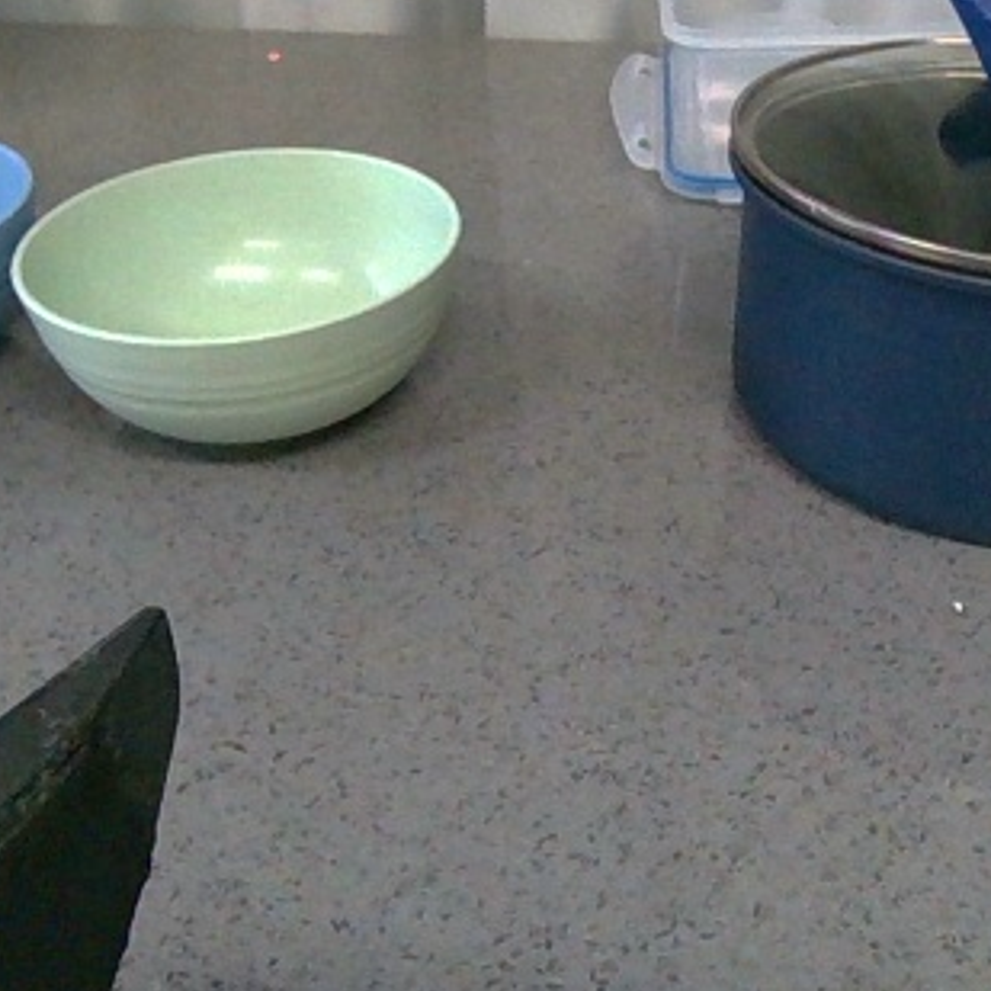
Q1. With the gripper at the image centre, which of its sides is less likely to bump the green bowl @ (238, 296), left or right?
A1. Right.

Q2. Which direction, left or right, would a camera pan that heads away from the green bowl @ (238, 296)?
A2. Right.

